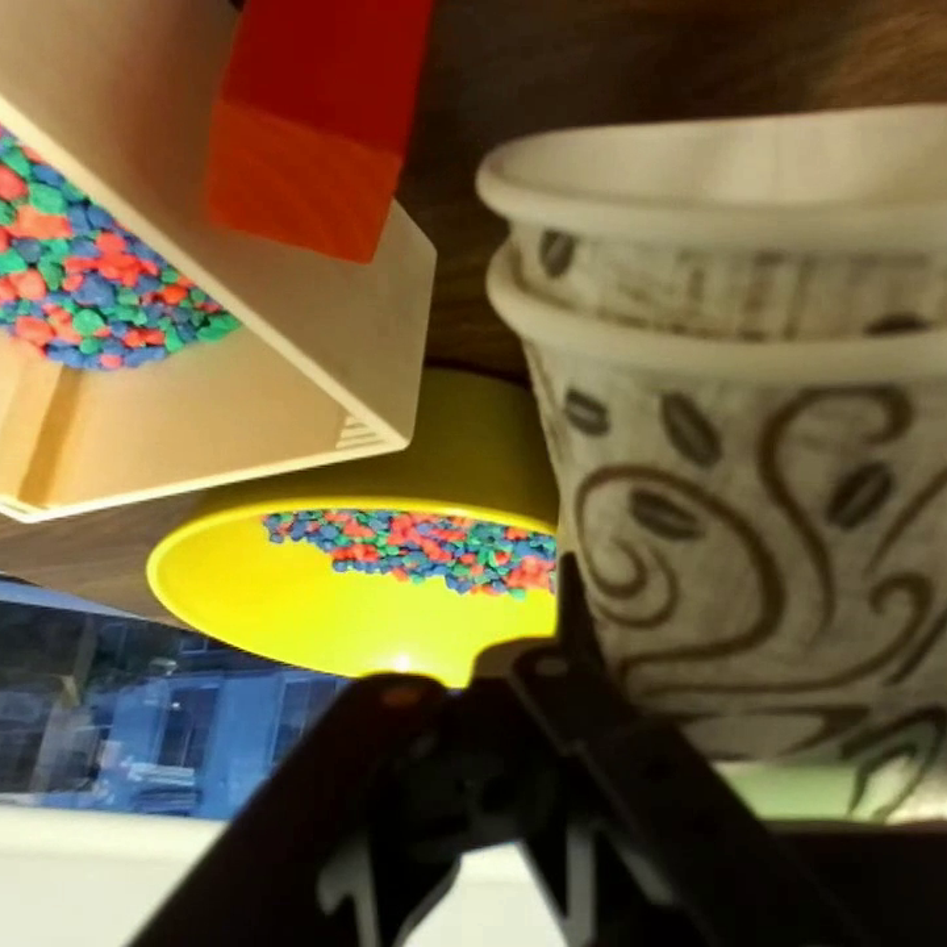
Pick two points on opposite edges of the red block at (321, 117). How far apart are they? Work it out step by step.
Real size ≈ 2.8 cm
Edge pixels: (217, 98), (410, 134)
Size in the image = √((410 − 217)² + (134 − 98)²) = 196 px
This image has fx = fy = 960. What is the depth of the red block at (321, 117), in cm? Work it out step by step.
Depth = focal length × real size ÷ size in the image = 960 × 2.8 ÷ 196 = 13.7 cm
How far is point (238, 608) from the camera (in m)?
0.352
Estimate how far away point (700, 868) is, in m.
0.080
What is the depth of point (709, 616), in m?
0.110
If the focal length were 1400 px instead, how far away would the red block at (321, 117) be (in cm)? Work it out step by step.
Depth = focal length × real size ÷ size in the image = 1400 × 2.8 ÷ 196 = 20.0 cm
